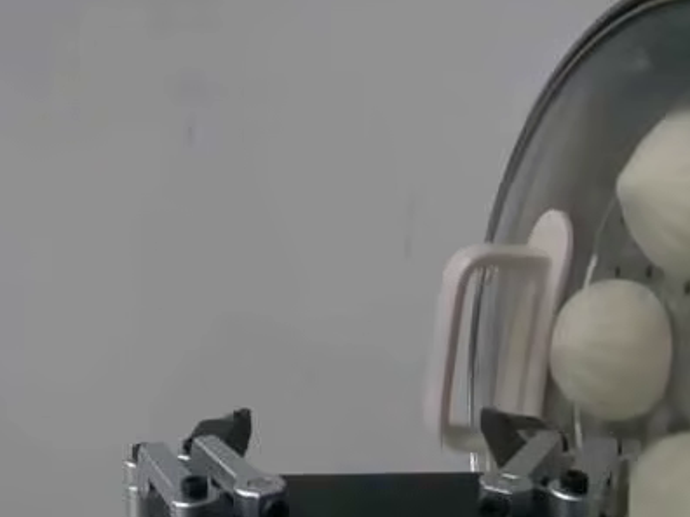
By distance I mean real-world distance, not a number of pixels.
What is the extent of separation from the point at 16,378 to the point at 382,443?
1.159 ft

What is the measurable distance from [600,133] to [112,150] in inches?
16.64

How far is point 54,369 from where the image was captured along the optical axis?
1.722ft

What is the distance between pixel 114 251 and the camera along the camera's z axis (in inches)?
21.06

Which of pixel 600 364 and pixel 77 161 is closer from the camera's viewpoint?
pixel 600 364

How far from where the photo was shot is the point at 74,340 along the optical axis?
0.528 m

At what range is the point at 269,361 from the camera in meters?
0.550

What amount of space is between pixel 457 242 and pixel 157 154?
0.990ft

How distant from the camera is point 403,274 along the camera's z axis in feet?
1.863

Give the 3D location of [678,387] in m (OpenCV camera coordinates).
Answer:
(0.169, 0.065, 0.287)

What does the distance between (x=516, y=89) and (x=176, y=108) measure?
331 mm

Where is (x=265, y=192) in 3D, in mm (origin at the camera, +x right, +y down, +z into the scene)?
(-76, -63, 553)

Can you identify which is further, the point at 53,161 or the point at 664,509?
the point at 53,161

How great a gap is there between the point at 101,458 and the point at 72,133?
1.007ft

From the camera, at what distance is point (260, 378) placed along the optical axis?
0.549 meters

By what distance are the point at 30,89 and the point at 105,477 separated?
0.370 metres

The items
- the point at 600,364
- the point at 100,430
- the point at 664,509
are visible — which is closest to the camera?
the point at 664,509

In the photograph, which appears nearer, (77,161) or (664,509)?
(664,509)

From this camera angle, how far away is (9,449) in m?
0.517

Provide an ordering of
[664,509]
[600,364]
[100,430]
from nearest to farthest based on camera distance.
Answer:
[664,509], [600,364], [100,430]

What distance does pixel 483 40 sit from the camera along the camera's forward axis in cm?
57.1

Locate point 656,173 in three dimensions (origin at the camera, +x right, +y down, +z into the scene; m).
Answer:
(0.136, -0.037, 0.253)

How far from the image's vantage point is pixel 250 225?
55.1cm
